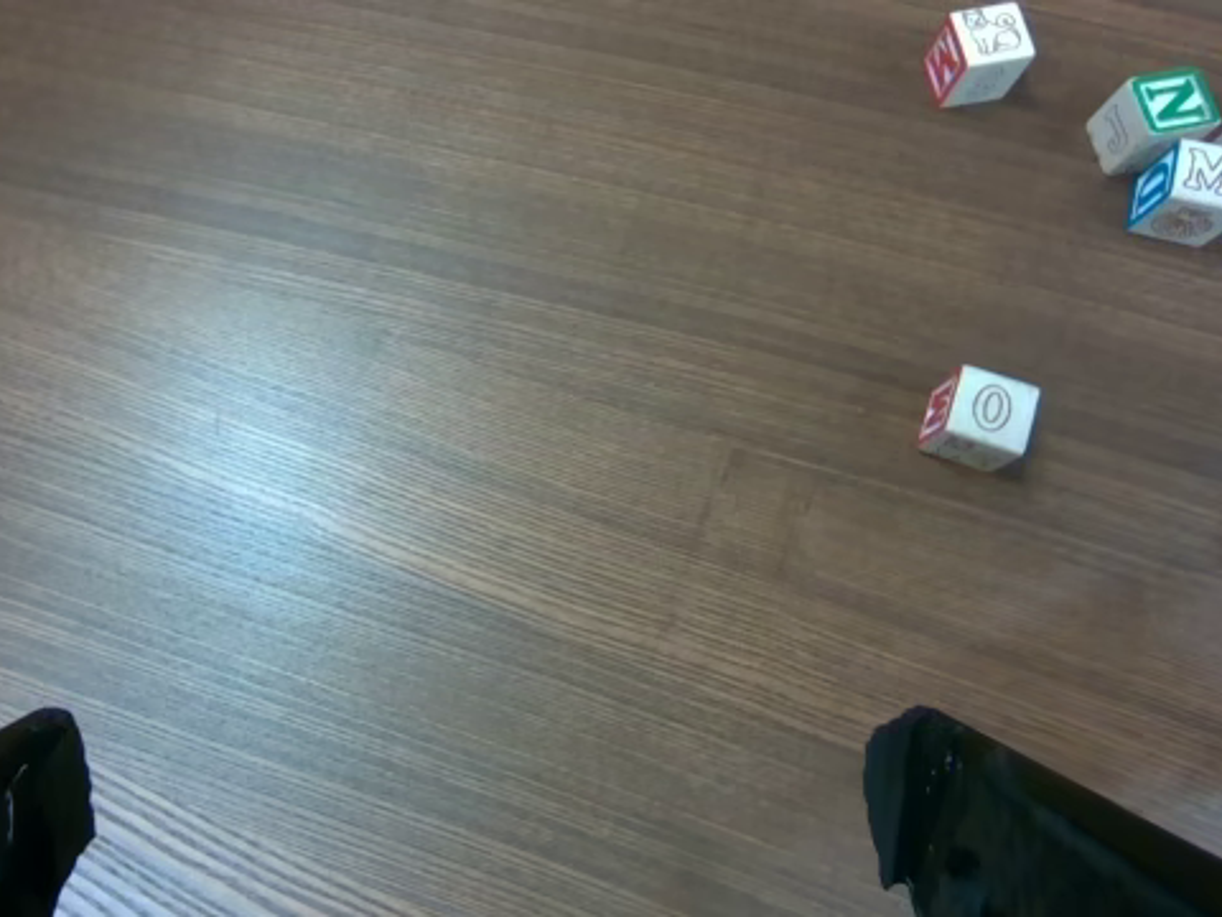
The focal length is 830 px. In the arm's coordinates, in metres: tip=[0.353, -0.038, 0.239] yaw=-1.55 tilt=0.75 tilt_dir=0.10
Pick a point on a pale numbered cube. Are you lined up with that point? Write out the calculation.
Pale numbered cube: pixel (1195, 187)
Spot straight below the gripper: (536, 724)
Offset right in the image ≈ 0.287 m
Offset up in the image ≈ 0.223 m
Image right, in the arm's axes = (cos(yaw), sin(yaw)) = (cos(-1.55), sin(-1.55)) = (0.021, -1.000)
Image up, in the arm's axes = (-sin(yaw), cos(yaw)) = (1.000, 0.021)
Move = offset right × image right + offset up × image up = 0.287 × (0.021, -1.000) + 0.223 × (1.000, 0.021) = (0.229, -0.282) m
Goal = tip + move = (0.353, -0.038) + (0.229, -0.282) = (0.582, -0.320) m
Distance to move = √(0.229² + (-0.282)²) = 0.363 m
Lined up (within 0.02 m)? 0.363 ≥ 0.02, so no
